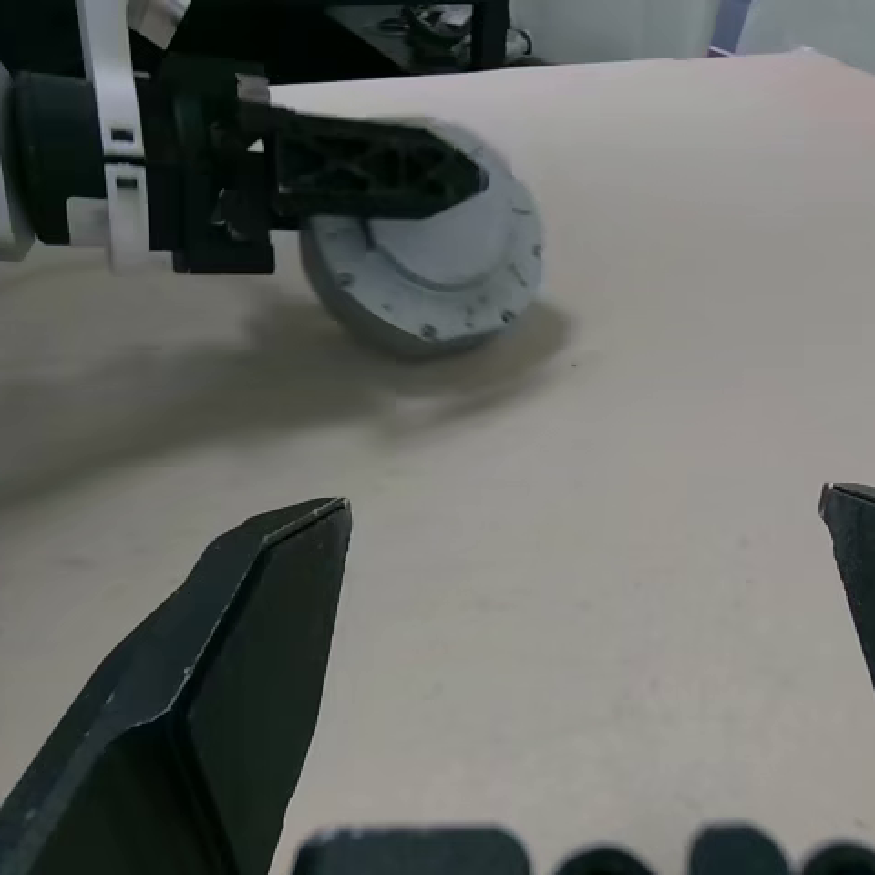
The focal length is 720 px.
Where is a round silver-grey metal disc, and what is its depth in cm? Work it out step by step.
Position in the image: (425, 287)
Edge pixels: (346, 329), (513, 177)
Size in pixels = √((513 - 346)² + (329 - 177)²) = 226 px
Real size ≈ 8.5 cm
Distance from the camera = focal length × real size / size in pixels = 720 × 8.5 / 226 = 27.1 cm
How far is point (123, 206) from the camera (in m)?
0.193
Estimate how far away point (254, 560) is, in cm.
7.3
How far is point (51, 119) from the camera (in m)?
0.185
